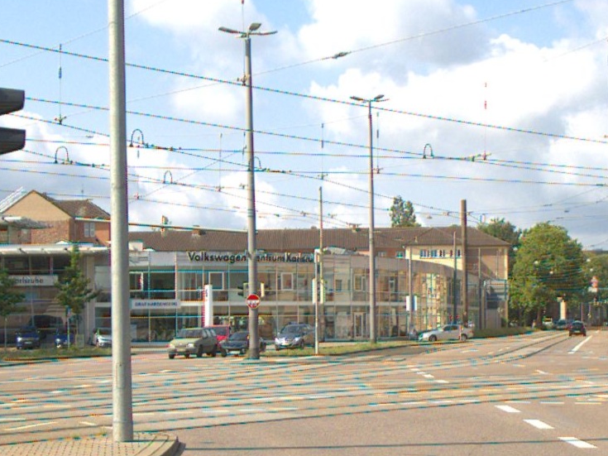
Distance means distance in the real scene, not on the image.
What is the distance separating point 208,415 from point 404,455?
7.18 m

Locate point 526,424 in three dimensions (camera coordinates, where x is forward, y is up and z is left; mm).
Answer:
(21430, -3013, -3594)

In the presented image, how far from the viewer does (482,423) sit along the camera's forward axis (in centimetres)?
2143

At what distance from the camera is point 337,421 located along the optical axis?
21724 millimetres

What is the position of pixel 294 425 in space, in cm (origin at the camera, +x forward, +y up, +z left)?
(2064, -293, 16)

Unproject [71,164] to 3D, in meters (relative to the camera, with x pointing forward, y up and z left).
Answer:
(32.93, 1.49, 5.72)

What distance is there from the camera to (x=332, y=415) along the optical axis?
907 inches

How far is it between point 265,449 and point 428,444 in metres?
2.48

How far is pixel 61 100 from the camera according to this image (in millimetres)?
27198

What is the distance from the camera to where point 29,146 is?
959cm

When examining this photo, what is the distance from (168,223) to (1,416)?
119ft

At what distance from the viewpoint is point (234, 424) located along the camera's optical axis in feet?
69.3

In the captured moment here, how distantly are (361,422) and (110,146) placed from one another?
6.93 m

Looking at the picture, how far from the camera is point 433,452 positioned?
1707 centimetres

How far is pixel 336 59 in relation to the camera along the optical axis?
72.0 feet

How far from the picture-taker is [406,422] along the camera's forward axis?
843 inches

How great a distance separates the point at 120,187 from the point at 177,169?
17.5 metres
